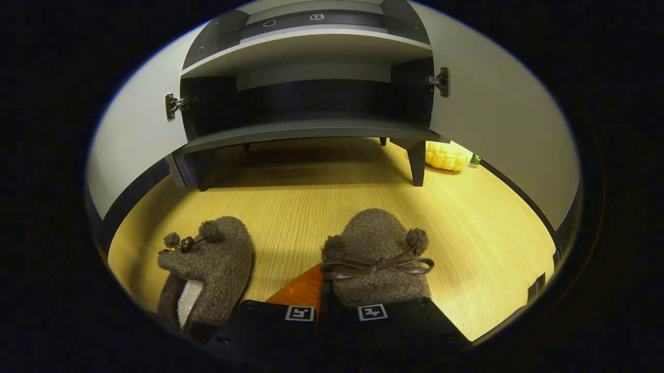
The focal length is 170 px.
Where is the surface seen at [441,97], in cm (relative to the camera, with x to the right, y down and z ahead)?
(16.1, -15.8, 16.7)

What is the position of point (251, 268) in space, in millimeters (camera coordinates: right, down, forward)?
(-99, 107, 163)

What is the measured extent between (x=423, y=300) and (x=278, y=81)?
0.563 meters

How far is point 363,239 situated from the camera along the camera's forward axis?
0.136 m

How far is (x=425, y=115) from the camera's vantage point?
23.0 cm

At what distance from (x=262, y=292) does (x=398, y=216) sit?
219mm

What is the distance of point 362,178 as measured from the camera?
13.13 inches

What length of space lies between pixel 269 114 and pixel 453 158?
503 millimetres

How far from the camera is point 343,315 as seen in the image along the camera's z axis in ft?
0.208

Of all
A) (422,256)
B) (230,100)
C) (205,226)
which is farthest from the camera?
(230,100)

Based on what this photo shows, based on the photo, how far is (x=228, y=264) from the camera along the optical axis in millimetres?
117

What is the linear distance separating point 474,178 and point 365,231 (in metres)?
0.408

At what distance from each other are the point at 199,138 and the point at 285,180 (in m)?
0.223

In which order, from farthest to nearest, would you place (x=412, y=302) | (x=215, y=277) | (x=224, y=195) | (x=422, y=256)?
(x=224, y=195) → (x=422, y=256) → (x=215, y=277) → (x=412, y=302)

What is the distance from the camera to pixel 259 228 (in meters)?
0.221

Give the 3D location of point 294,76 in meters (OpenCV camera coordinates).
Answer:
(-0.111, -0.368, 0.355)

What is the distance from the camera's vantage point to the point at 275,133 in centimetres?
21.2

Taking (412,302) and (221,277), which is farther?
(221,277)

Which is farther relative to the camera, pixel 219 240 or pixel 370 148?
pixel 370 148

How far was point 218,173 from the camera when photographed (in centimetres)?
37.8

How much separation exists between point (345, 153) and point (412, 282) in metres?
0.407

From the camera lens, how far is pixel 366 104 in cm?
41.3

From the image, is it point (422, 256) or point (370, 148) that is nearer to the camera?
point (422, 256)
